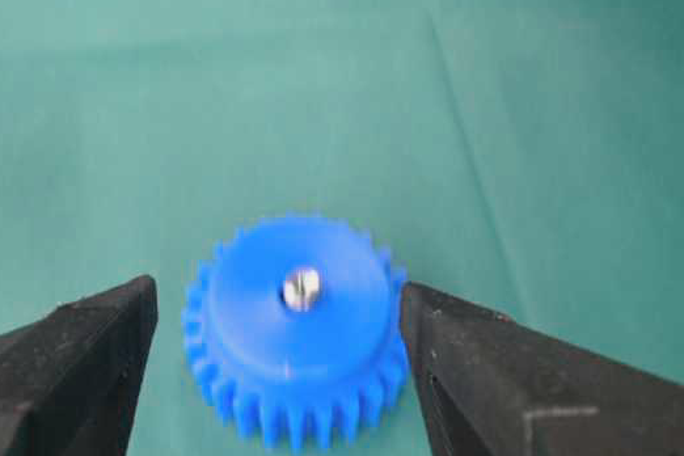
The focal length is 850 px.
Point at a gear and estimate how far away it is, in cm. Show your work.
Pixel: (298, 328)
Endpoints: (291, 215), (298, 449)
Span in pixels = sqrt((298 - 291)^2 + (449 - 215)^2) = 234 px
Actual span ≈ 7.9 cm
Distance = focal length * actual span / span in pixels = 850 * 7.9 / 234 = 28.7 cm
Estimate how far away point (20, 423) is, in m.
0.093
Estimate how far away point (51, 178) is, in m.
0.349
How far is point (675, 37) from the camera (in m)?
0.375
